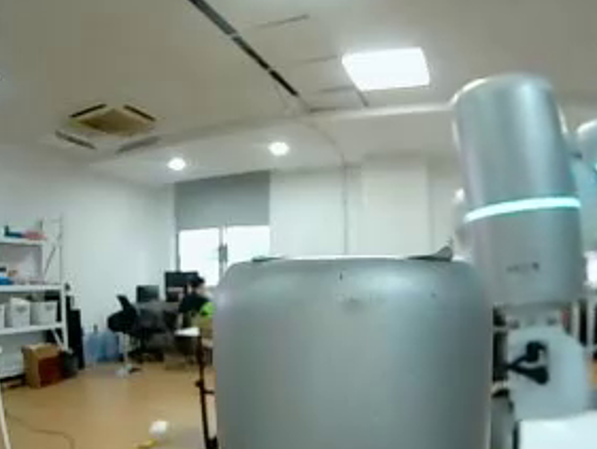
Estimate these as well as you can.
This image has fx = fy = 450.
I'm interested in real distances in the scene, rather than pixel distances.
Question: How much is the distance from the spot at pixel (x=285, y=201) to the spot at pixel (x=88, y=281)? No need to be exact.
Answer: about 259cm

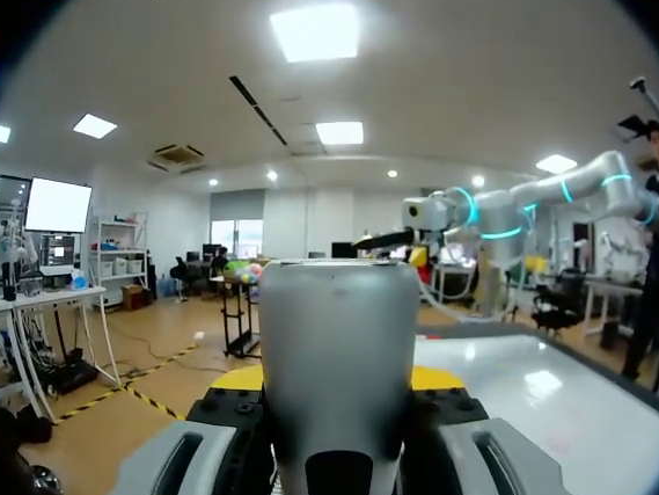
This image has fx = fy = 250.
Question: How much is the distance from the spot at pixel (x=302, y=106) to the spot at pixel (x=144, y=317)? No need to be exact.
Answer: about 356cm

